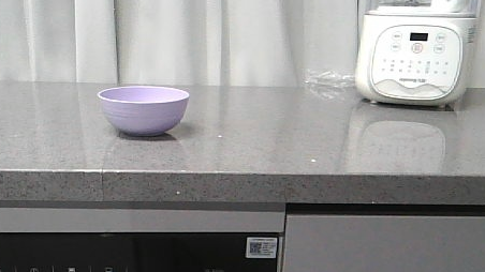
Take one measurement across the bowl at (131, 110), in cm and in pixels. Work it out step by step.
Physical size ≈ 11.5 cm
Edges: (103, 110), (185, 110)
Size in the image = 185 - 103 = 82 px
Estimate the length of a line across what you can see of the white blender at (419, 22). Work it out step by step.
Physical size ≈ 19.6 cm
Edges: (365, 14), (476, 32)
Size in the image = sqrt((476 - 365)^2 + (32 - 14)^2) = 112 px
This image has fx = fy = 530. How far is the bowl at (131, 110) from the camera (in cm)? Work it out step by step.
Depth = focal length * physical size / size in the image = 530 * 11.5 / 82 = 74.3 cm
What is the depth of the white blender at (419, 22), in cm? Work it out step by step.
Depth = focal length * physical size / size in the image = 530 * 19.6 / 112 = 92.8 cm
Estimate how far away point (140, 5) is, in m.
1.19
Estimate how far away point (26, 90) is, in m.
1.11
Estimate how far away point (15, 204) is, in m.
0.65
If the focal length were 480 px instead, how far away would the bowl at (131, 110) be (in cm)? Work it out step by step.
Depth = focal length * physical size / size in the image = 480 * 11.5 / 82 = 67.3 cm
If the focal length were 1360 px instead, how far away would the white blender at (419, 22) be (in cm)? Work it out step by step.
Depth = focal length * physical size / size in the image = 1360 * 19.6 / 112 = 238.0 cm
